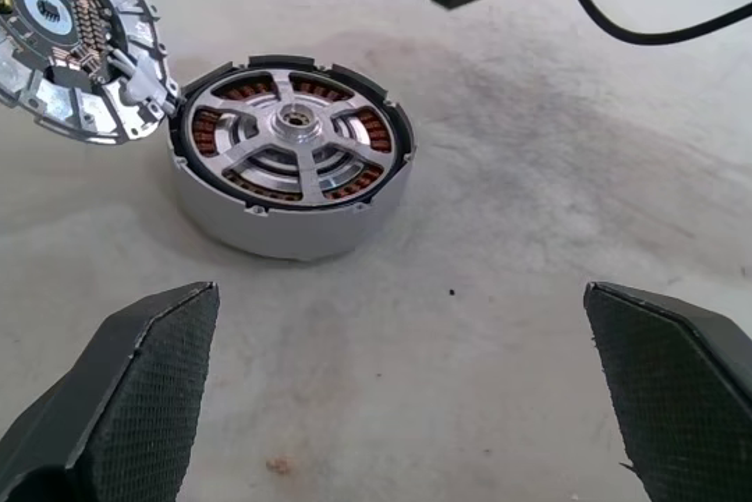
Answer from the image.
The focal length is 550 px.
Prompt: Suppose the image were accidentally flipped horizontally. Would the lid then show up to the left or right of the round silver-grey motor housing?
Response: right

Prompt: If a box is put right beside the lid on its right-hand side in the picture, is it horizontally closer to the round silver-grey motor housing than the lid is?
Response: yes

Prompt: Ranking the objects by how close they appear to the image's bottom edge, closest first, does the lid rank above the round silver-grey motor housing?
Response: no

